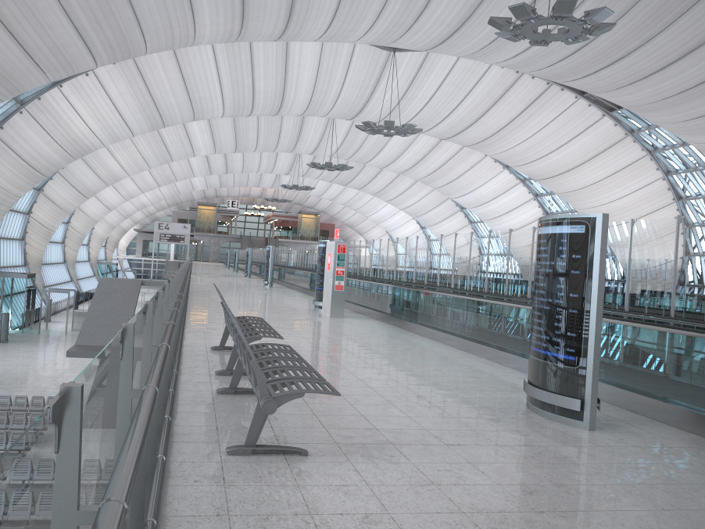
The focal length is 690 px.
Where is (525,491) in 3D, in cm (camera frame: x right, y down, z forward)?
(104, 136, 418)

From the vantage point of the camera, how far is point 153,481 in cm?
350

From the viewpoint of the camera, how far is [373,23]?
30024mm

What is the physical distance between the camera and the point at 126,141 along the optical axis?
191ft

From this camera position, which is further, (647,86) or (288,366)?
(647,86)

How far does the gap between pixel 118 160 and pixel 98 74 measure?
71.4ft

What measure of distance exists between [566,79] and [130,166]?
40.3m

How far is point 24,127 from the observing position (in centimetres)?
3987

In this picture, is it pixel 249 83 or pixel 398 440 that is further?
pixel 249 83

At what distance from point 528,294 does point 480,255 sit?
249cm

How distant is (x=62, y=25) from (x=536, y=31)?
16.7m

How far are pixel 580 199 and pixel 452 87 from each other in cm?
1535

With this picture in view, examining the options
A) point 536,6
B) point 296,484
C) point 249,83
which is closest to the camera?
point 296,484

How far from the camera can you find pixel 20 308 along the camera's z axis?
156 ft

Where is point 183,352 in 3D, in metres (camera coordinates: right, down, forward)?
(-2.19, 1.14, 8.97)

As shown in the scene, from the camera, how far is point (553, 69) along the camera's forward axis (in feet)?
111

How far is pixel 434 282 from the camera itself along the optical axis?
58.3ft

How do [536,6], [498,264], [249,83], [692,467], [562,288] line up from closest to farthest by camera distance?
[692,467] → [562,288] → [498,264] → [536,6] → [249,83]

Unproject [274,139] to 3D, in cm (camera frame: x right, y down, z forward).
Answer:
(-713, -1146, 6333)

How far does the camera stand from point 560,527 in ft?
11.9

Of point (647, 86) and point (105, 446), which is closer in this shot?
point (105, 446)

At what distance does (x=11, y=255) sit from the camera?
55799 millimetres

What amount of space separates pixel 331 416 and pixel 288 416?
1.22ft
